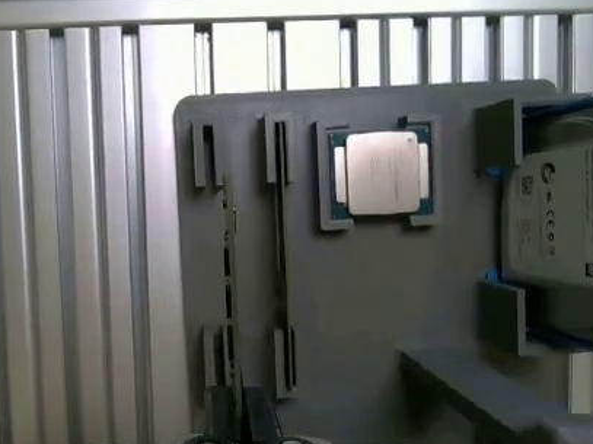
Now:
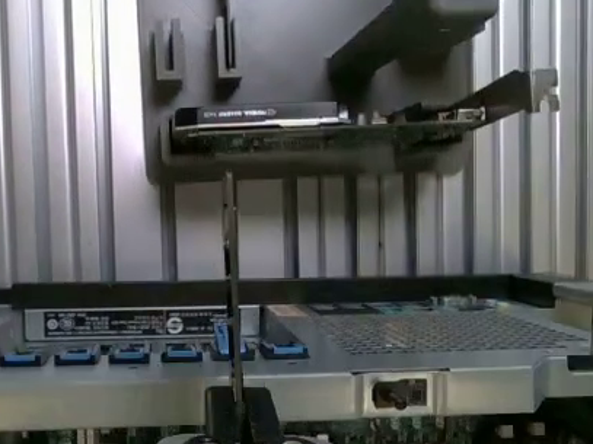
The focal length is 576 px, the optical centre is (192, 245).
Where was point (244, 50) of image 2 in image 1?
[302, 343]
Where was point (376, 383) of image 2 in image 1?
out of view
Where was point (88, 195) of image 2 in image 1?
out of view
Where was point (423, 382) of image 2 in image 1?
out of view
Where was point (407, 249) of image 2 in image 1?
out of view
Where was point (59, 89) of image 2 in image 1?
[94, 382]
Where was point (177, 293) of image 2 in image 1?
out of view
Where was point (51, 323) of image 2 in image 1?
out of view
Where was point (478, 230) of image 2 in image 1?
out of view
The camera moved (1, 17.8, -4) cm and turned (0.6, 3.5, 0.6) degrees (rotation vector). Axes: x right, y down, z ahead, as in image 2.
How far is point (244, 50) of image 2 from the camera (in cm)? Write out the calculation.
Match in image 1: (302, 343)
Lens distortion: small
With the camera's turn undone = (302, 343) rotated by (-0.6, -3.5, -0.6) degrees = (267, 347)
Disparity in y = 347 - 50 = 297 px
Pixels from centre = 347 - 245 = 102 px
Depth = (focal length × move down - pixels from centre × move ahead) / disparity = (576 × 17.8 - 102 × (-4)) / 297 = (10252.8 - (-408)) / 297 = 10660.8 / 297 = 35.9 cm
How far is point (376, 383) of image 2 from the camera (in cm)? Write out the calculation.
Match in image 1: out of view, so can't triangulate
Depth ≈ 20.5 cm
